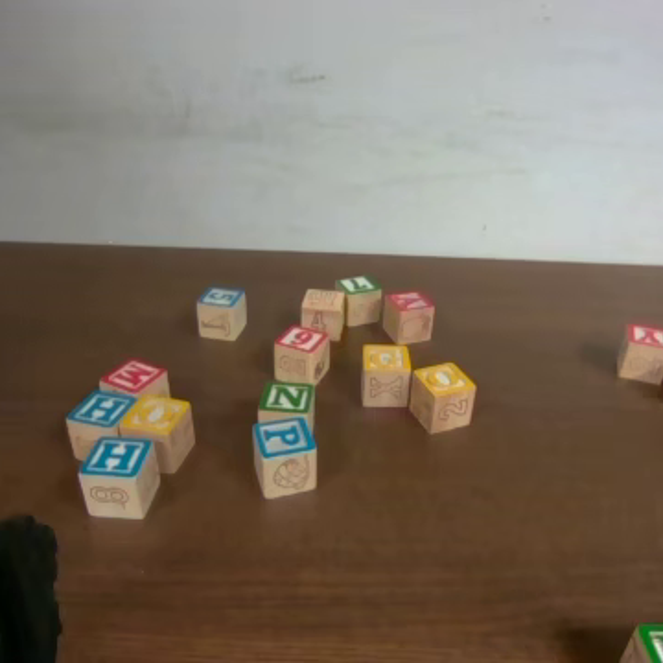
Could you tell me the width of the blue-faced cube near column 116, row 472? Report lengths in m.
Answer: 0.040 m
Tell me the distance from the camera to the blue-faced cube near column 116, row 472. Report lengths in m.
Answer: 0.299 m
